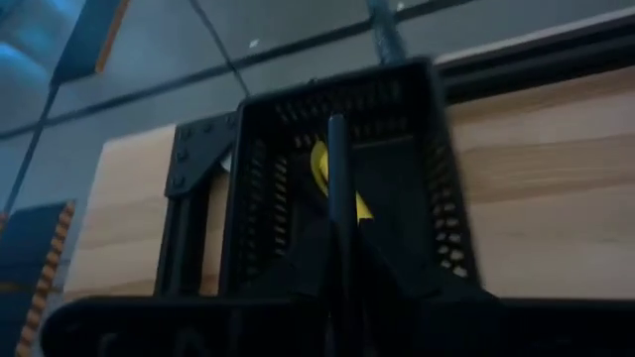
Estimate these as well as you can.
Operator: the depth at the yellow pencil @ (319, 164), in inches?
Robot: Approx. 8.0in
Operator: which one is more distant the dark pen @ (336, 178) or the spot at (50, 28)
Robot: The spot at (50, 28)
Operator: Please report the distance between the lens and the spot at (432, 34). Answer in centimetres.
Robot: Approx. 118.7cm
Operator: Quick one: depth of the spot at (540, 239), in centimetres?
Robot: Approx. 15.9cm
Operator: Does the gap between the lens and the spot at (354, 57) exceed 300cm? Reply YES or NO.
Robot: NO
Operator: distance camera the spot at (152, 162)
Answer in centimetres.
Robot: Approx. 27.4cm
